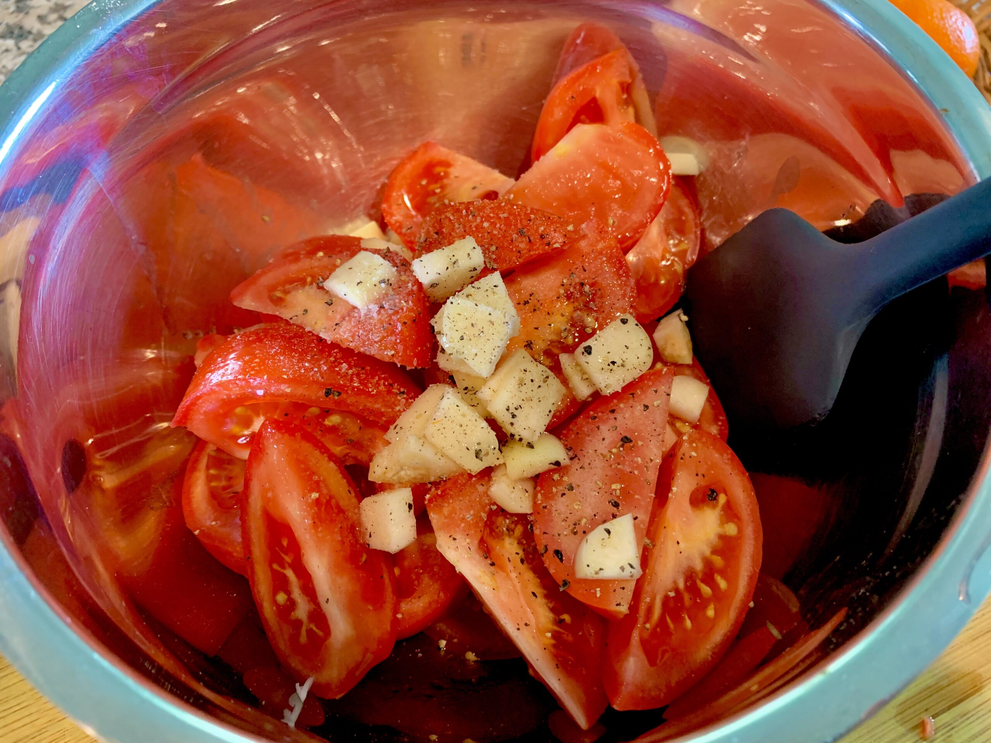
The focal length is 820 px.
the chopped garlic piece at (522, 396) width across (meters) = 0.019
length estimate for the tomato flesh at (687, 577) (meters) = 0.064
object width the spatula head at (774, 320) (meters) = 0.056
